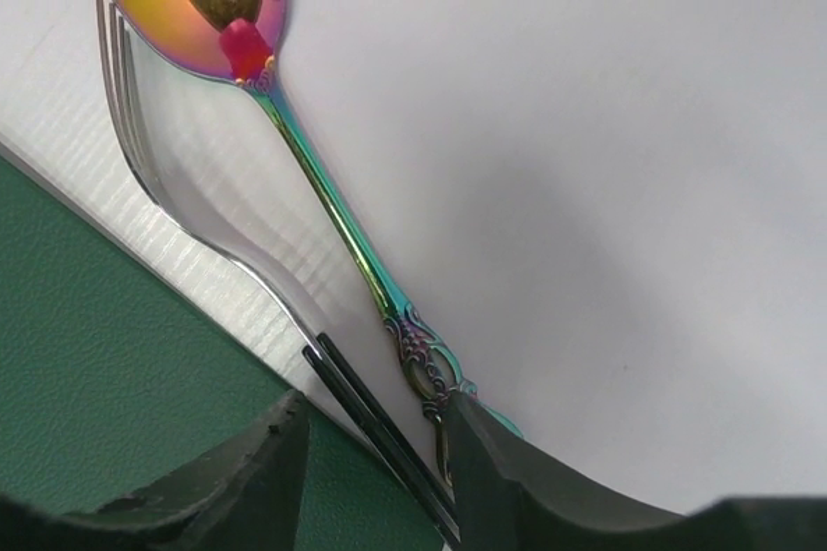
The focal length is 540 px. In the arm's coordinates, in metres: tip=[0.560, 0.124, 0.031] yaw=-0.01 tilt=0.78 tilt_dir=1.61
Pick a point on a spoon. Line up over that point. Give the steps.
Spoon: at (221, 41)
Going straight down, the gripper lands at: (379, 397)
Error right in the image ~ -0.041 m
Error up in the image ~ 0.095 m
Image right, in the arm's axes = (cos(yaw), sin(yaw)) = (cos(-0.01), sin(-0.01)) = (1.000, -0.010)
Image up, in the arm's axes = (-sin(yaw), cos(yaw)) = (0.010, 1.000)
Move = error right * image right + error up * image up = -0.041 * (1.000, -0.010) + 0.095 * (0.010, 1.000) = (-0.040, 0.095) m
Target = tip + move = (0.560, 0.124) + (-0.040, 0.095) = (0.520, 0.219) m
Distance to move = sqrt((-0.040)**2 + 0.095**2) = 0.103 m
Already lined up (within 0.02 m)? 0.103 >= 0.02, so no
